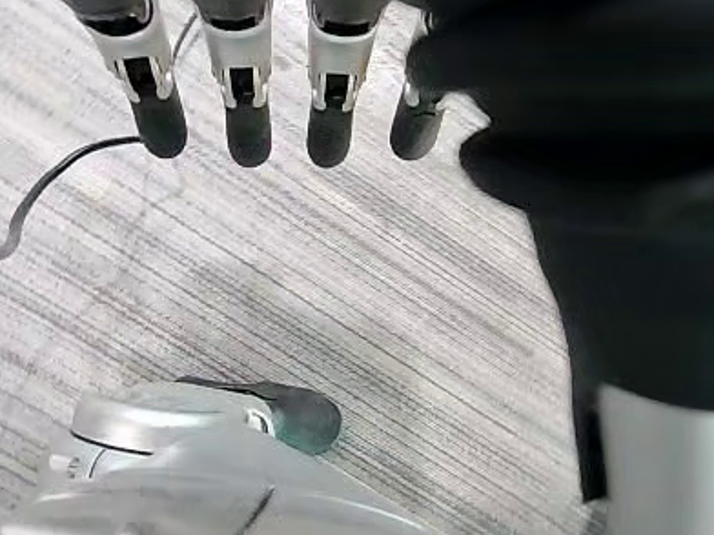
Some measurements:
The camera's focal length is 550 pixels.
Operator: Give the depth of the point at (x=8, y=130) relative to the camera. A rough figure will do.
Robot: 510 mm.
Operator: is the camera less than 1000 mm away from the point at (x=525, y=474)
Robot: Yep.
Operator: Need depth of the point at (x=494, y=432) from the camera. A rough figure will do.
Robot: 643 mm.
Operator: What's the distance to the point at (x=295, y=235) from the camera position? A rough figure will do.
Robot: 599 mm.
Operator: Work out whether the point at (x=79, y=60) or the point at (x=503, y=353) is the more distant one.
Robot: The point at (x=503, y=353).
